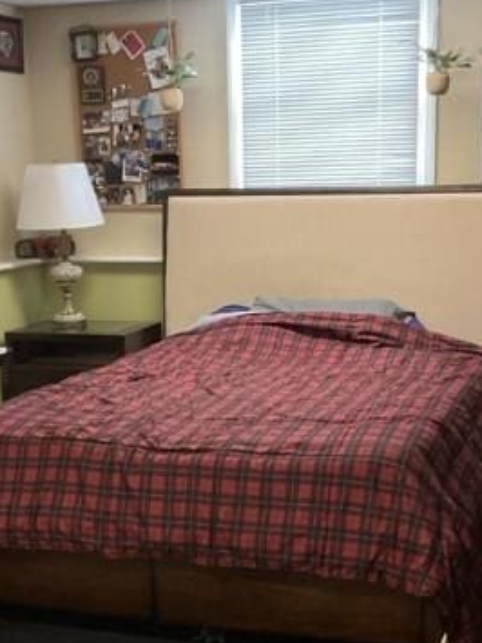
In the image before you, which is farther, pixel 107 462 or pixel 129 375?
pixel 129 375

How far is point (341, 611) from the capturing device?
9.61 ft

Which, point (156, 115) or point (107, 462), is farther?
point (156, 115)

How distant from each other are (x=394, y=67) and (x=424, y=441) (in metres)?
2.59

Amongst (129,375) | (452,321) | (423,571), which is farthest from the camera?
(452,321)

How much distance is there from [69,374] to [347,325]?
140 centimetres

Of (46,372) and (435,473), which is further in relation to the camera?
(46,372)

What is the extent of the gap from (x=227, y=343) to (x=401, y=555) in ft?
6.07

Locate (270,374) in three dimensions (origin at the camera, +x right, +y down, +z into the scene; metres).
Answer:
(0.11, 0.20, 4.13)

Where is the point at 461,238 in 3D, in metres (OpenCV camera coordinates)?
(0.97, -0.36, 4.91)

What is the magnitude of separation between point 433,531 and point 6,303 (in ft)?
10.4

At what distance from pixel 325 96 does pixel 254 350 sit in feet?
4.87

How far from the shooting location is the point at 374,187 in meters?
5.16

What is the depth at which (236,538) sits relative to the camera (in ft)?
9.76

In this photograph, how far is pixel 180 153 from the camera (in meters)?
5.51

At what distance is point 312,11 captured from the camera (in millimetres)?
5252

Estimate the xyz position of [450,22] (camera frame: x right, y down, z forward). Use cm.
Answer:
(93, -132, 504)

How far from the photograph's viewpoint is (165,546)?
10.0 feet

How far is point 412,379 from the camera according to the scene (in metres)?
3.91

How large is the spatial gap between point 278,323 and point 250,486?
1653mm

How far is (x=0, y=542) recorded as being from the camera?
3210 millimetres

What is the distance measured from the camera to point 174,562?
10.1 ft

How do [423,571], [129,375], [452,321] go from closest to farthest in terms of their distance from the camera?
[423,571], [129,375], [452,321]
